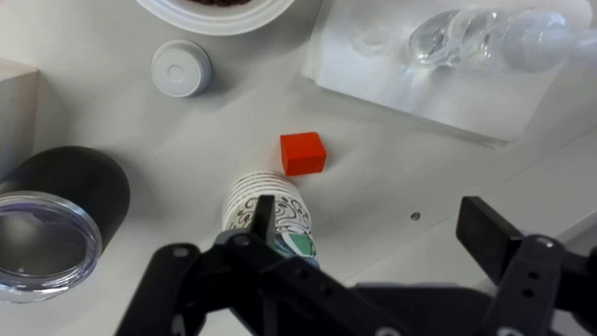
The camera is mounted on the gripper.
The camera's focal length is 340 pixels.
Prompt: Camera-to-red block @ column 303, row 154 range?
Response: 339 mm

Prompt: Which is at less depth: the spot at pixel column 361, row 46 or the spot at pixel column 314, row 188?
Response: The spot at pixel column 361, row 46

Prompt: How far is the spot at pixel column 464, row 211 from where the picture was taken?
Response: 154 mm

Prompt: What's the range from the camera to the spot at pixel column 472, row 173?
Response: 443 mm

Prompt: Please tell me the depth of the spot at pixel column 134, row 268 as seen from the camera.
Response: 382 mm

